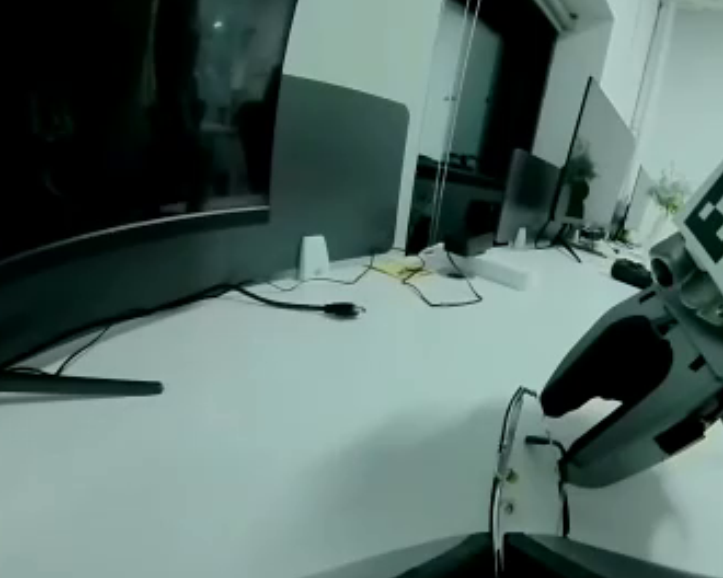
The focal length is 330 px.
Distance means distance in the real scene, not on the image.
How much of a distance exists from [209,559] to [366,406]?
147mm

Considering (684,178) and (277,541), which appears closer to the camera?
(277,541)

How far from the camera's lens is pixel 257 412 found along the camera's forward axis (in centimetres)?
24.4

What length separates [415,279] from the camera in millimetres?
539

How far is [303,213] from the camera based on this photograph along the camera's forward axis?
0.485 meters

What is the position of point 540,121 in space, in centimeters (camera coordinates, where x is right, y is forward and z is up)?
(76.9, 142.1, 85.5)

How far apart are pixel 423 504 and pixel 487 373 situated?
158 millimetres

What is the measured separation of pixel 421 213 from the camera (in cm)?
113.2

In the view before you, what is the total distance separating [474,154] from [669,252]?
4.776 ft

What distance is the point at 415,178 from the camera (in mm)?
1082

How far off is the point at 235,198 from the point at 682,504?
45.1cm

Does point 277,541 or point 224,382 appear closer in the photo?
point 277,541

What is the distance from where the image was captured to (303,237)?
49.8 cm

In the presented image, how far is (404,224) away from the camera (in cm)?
92.6

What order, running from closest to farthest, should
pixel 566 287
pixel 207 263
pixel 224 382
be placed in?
1. pixel 224 382
2. pixel 207 263
3. pixel 566 287

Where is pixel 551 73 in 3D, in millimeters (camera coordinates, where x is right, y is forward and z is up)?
(776, 1346, 1088)

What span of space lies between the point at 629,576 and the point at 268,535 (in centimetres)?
17.2

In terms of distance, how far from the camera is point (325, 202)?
1.643 feet

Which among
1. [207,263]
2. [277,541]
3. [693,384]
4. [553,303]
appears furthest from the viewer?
[553,303]

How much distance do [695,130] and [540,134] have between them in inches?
68.46

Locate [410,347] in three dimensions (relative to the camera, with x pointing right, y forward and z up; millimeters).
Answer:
(48, 333, -57)

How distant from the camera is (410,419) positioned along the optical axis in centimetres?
23.1

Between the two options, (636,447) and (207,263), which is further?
(207,263)
